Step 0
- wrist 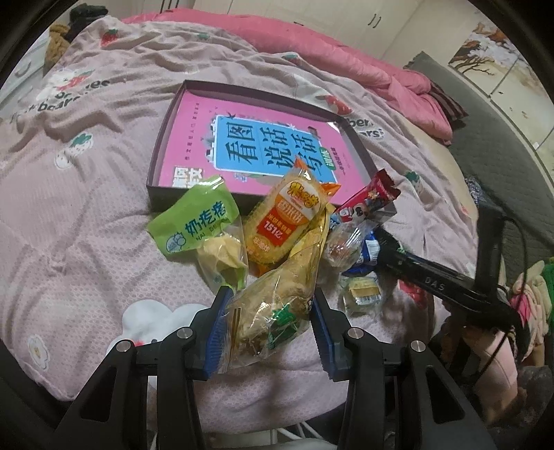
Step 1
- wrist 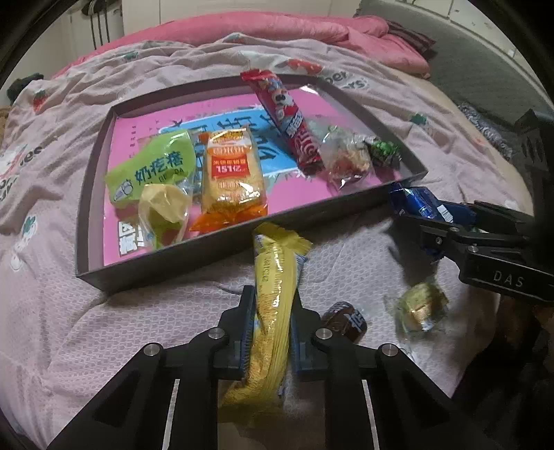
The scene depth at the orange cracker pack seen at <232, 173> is 135 mm.
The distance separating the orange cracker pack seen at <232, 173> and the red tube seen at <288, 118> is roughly 79 mm.
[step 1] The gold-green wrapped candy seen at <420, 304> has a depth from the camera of 113 mm.
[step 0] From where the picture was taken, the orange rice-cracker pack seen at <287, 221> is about 171 mm away.
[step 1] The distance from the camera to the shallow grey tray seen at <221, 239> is 113 mm.
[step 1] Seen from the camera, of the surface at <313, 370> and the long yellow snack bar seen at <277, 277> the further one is the long yellow snack bar seen at <277, 277>.
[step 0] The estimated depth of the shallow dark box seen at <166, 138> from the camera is 203 mm.
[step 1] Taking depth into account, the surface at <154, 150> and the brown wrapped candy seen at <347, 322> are 169 mm apart.
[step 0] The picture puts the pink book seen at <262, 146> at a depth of 264 mm.
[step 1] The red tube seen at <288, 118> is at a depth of 164 mm.
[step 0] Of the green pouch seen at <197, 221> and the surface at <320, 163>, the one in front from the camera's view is the green pouch seen at <197, 221>.
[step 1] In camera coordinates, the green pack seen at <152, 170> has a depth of 125 mm.
